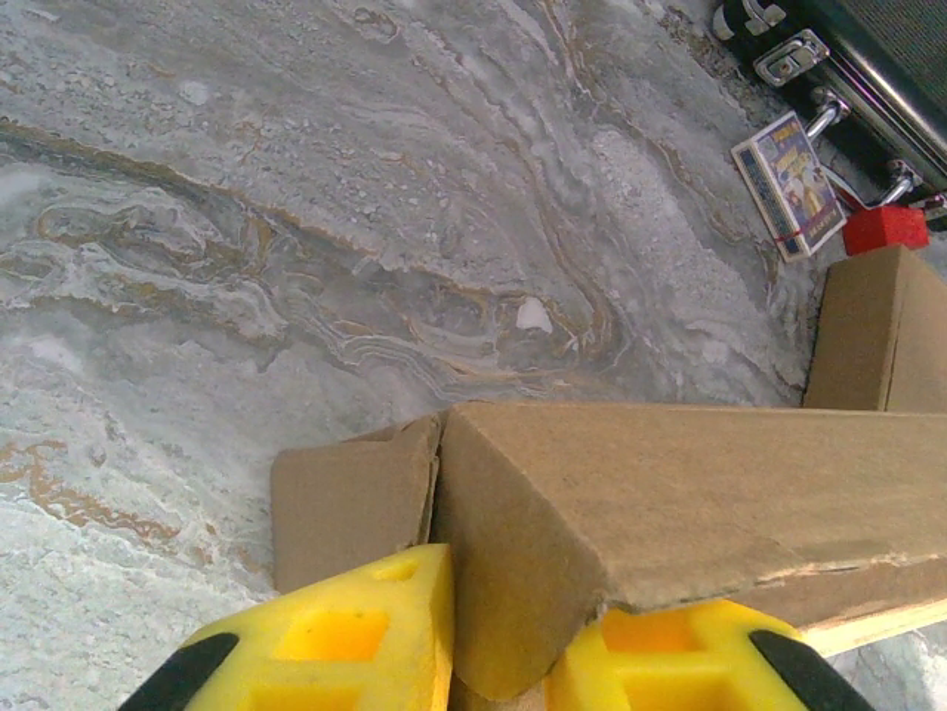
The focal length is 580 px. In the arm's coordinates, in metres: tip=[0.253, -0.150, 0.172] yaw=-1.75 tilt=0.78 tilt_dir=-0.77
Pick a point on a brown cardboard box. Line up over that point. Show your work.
Brown cardboard box: at (577, 510)
Going straight down, the gripper lands at: (488, 575)
Gap right in the picture ≈ 0.000 m
Gap up in the picture ≈ 0.012 m
Picture right, in the arm's axes = (cos(yaw), sin(yaw)) = (cos(-1.75), sin(-1.75)) = (-0.178, -0.984)
Picture up, in the arm's axes = (-sin(yaw), cos(yaw)) = (0.984, -0.178)
Move = gap right × picture right + gap up × picture up = 0.000 × (-0.178, -0.984) + 0.012 × (0.984, -0.178) = (0.012, -0.002) m
Target = tip + move = (0.253, -0.150) + (0.012, -0.002) = (0.265, -0.152) m
Distance to move = √(0.012² + (-0.002)²) = 0.012 m
Lined up before the move (within 0.02 m)? 0.012 < 0.02, so yes
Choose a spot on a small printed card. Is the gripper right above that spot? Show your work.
Small printed card: at (777, 162)
Going straight down, the gripper lands at: (488, 575)
Gap right in the picture ≈ 0.294 m
Gap up in the picture ≈ 0.212 m
Picture right, in the arm's axes = (cos(yaw), sin(yaw)) = (cos(-1.75), sin(-1.75)) = (-0.178, -0.984)
Picture up, in the arm's axes = (-sin(yaw), cos(yaw)) = (0.984, -0.178)
Move = gap right × picture right + gap up × picture up = 0.294 × (-0.178, -0.984) + 0.212 × (0.984, -0.178) = (0.156, -0.327) m
Target = tip + move = (0.253, -0.150) + (0.156, -0.327) = (0.409, -0.477) m
Distance to move = √(0.156² + (-0.327)²) = 0.362 m
Lined up (within 0.02 m)? 0.362 ≥ 0.02, so no
